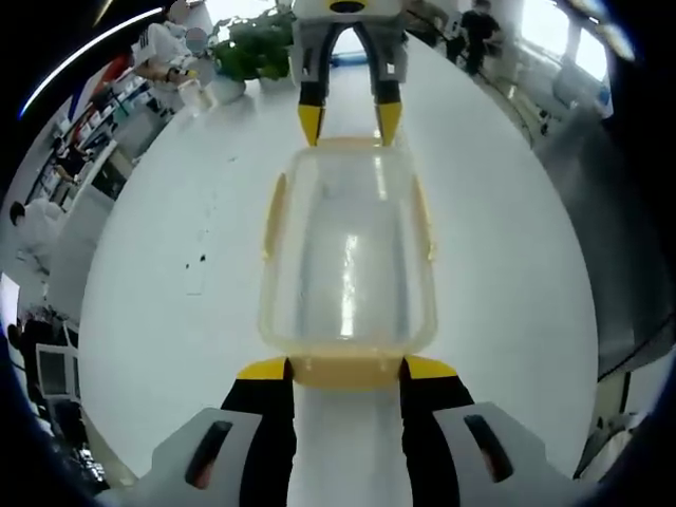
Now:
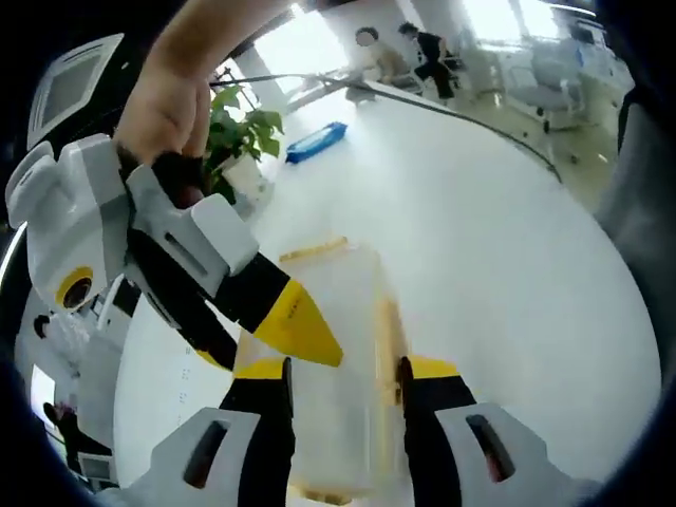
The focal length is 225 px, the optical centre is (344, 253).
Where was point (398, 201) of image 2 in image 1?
[418, 102]
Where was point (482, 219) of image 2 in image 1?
[464, 124]
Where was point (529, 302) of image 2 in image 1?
[484, 159]
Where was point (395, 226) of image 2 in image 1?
[415, 111]
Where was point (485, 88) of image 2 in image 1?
[505, 76]
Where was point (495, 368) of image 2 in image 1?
[465, 173]
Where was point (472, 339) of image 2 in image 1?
[453, 160]
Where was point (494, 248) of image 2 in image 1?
[468, 135]
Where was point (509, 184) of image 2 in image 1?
[486, 118]
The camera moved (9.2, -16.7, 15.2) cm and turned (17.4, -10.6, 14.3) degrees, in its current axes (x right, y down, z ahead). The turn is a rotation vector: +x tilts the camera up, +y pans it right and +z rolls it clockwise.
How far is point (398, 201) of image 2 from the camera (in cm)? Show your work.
In image 1: (418, 102)
Lens distortion: too large to triangulate
Depth ~ 28.2 cm
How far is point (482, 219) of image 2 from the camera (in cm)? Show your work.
In image 1: (464, 124)
Lens distortion: too large to triangulate
Depth ~ 20.9 cm
